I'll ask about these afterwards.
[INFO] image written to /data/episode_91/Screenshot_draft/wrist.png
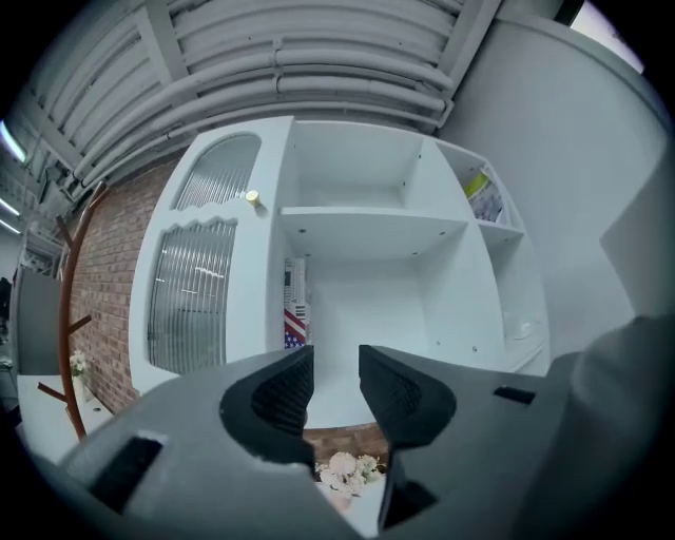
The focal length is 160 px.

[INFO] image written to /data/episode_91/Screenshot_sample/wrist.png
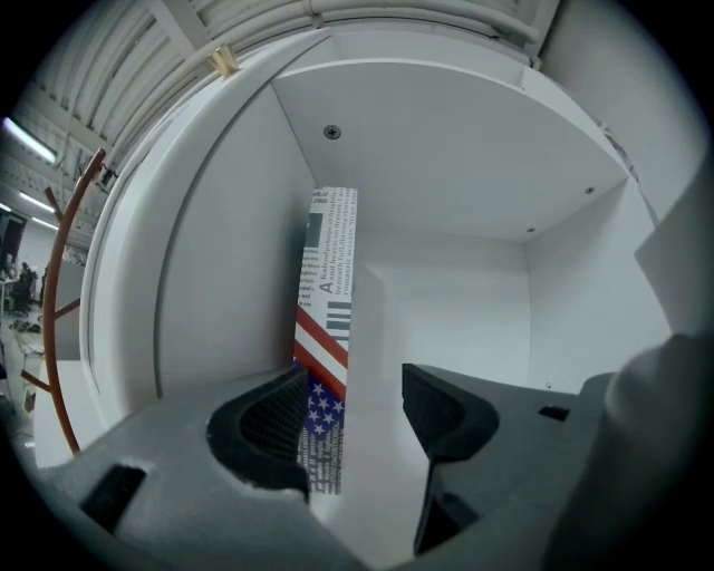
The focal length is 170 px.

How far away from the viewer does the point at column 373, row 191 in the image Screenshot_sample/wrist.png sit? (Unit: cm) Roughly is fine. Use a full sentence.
By my estimate, the point at column 373, row 191 in the image Screenshot_sample/wrist.png is 18 cm from the camera.
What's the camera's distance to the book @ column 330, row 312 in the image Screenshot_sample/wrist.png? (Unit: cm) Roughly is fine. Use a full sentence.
The camera is separated from the book @ column 330, row 312 in the image Screenshot_sample/wrist.png by 11 cm.
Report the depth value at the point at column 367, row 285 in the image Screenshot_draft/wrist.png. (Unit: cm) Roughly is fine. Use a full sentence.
The range from the camera to the point at column 367, row 285 in the image Screenshot_draft/wrist.png is 47 cm.
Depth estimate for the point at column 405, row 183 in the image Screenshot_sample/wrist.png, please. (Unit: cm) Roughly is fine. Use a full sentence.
In camera coordinates, the point at column 405, row 183 in the image Screenshot_sample/wrist.png has a depth of 17 cm.
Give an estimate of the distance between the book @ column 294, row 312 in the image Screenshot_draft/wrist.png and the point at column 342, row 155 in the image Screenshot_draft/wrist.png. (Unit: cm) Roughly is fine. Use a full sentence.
As the crow flies, the book @ column 294, row 312 in the image Screenshot_draft/wrist.png to the point at column 342, row 155 in the image Screenshot_draft/wrist.png is 48 cm.
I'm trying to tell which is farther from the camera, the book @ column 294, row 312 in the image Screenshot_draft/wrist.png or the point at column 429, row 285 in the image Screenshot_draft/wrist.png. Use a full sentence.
Between the book @ column 294, row 312 in the image Screenshot_draft/wrist.png and the point at column 429, row 285 in the image Screenshot_draft/wrist.png, the one lying at greater depth is the point at column 429, row 285 in the image Screenshot_draft/wrist.png.
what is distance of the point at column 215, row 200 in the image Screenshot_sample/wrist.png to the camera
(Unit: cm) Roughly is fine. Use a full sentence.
The point at column 215, row 200 in the image Screenshot_sample/wrist.png appears at a camera distance of 6 cm.
